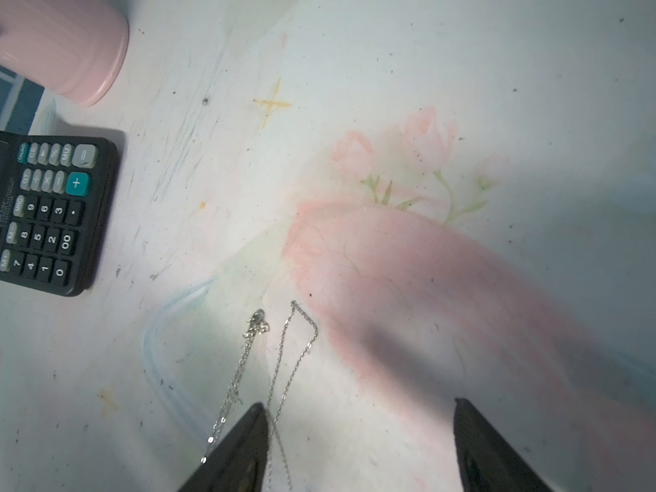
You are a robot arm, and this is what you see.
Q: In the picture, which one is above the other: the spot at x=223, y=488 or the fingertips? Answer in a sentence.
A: The fingertips appear above the spot at x=223, y=488 in the picture.
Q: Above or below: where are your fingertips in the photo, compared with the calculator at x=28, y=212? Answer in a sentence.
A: In the photo, the fingertips are below the calculator at x=28, y=212.
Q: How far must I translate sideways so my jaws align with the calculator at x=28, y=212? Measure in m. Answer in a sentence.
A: The TCP must translate sideways to align with the calculator at x=28, y=212, by 0.264 m left.
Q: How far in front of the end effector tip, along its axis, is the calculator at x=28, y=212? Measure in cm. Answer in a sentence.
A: The forward offset of the calculator at x=28, y=212 from the gripper's fingertips along the gripper's axis is 14.8 cm.
